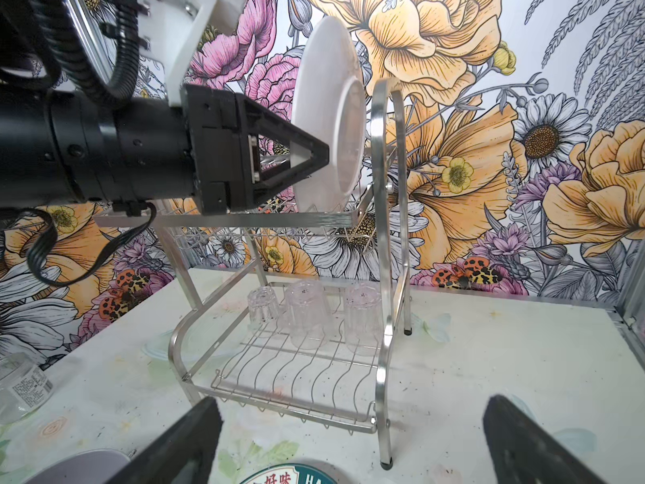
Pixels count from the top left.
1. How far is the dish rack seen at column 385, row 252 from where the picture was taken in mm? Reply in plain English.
The camera sees the dish rack seen at column 385, row 252 at a depth of 283 millimetres.
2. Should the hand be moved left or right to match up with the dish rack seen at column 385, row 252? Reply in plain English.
Measured against the claw, the dish rack seen at column 385, row 252 lies right.
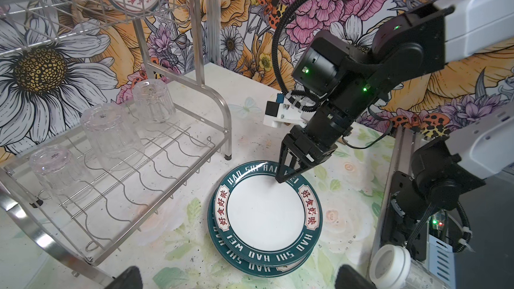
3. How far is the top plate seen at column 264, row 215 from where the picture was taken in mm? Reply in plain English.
The camera sees the top plate seen at column 264, row 215 at a depth of 396 millimetres.
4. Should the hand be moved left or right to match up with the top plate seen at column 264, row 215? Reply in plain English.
Measured against the claw, the top plate seen at column 264, row 215 lies right.
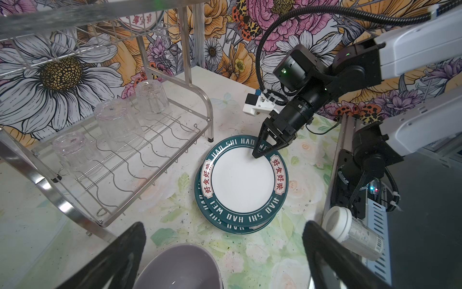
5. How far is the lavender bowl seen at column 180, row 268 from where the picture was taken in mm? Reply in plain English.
The camera sees the lavender bowl seen at column 180, row 268 at a depth of 256 millimetres.
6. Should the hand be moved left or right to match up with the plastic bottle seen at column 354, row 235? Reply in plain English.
Measured against the claw, the plastic bottle seen at column 354, row 235 lies right.
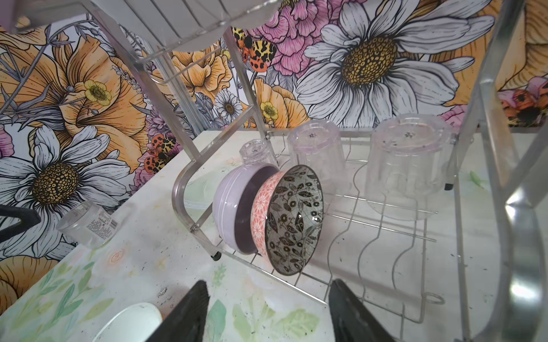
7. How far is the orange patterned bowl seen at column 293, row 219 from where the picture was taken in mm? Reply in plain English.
The camera sees the orange patterned bowl seen at column 293, row 219 at a depth of 274 millimetres.
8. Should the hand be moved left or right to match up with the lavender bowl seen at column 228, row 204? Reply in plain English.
Measured against the claw, the lavender bowl seen at column 228, row 204 lies left.
